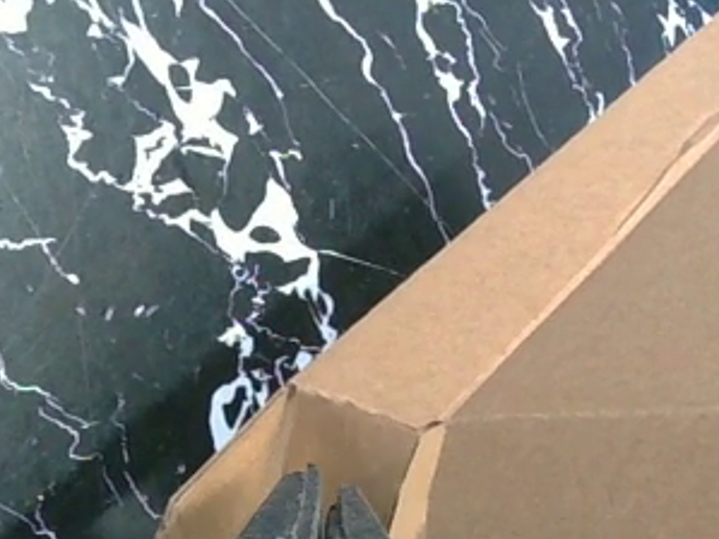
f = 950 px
[request] What's the camera's distance to the surface at column 119, row 516? Round it.
[reply] That's 21cm.
[request] The surface at column 366, row 126 is how far from the camera? Round it.
[reply] It's roughly 28cm from the lens.
[request] Which of these two is further from the camera: the surface at column 198, row 275, the surface at column 602, row 289?
[reply] The surface at column 198, row 275 is farther.
[request] Check whether the distance from the camera to the surface at column 426, row 455 exceeds 6cm.
[reply] yes
[request] Where along the depth axis is the surface at column 260, row 256, counting from the camera? Round it.
[reply] Approximately 25cm.
[request] Give me the range from the camera to the surface at column 693, row 410. Round it.
[reply] About 11cm.
[request] How much distance lies between the surface at column 366, row 126 and the surface at column 602, row 289, point to point? Round it.
[reply] Estimated: 13cm.
